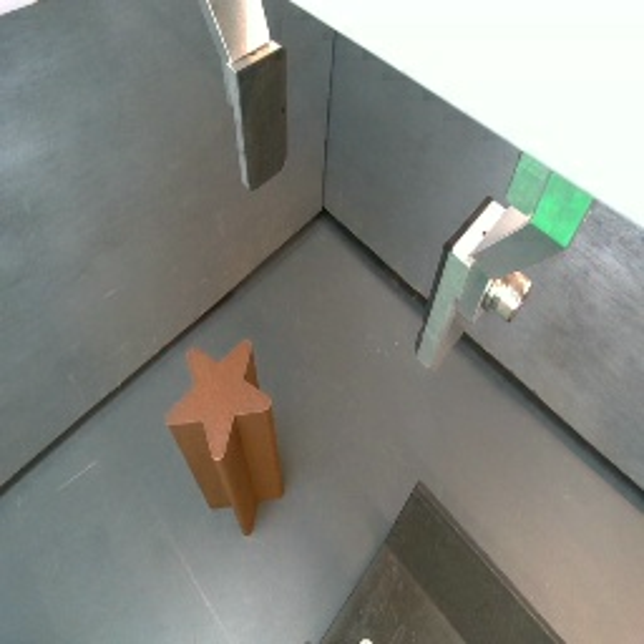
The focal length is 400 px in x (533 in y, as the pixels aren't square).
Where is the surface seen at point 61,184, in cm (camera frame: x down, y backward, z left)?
(-7.7, -28.7, 18.6)

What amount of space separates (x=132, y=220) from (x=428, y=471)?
0.893ft

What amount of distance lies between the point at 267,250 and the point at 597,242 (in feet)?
0.884

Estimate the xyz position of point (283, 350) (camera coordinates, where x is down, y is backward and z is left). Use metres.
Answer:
(0.017, -0.338, 0.027)

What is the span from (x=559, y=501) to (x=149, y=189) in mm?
359

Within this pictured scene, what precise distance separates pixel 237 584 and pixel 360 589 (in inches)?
3.13

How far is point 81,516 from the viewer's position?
10.79 inches

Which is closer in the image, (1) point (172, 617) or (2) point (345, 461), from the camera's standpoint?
(1) point (172, 617)

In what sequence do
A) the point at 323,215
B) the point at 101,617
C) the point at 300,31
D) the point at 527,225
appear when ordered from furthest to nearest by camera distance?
the point at 323,215 → the point at 300,31 → the point at 101,617 → the point at 527,225

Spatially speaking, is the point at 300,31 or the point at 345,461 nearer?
the point at 345,461

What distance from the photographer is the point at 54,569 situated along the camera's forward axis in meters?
0.258

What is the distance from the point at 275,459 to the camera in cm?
23.8

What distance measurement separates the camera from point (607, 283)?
28.5cm

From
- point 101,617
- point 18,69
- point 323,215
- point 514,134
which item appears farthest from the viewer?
point 323,215

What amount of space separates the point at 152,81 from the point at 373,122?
0.197 meters

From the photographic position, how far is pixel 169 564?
260mm

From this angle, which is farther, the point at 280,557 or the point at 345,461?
the point at 345,461

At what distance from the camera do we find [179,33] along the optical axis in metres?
0.327

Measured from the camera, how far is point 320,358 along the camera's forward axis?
334mm

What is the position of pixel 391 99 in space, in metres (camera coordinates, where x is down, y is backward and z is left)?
(-0.157, -0.364, -0.071)

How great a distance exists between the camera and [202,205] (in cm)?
34.3

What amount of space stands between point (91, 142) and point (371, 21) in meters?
0.288

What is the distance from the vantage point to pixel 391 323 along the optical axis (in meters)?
0.352
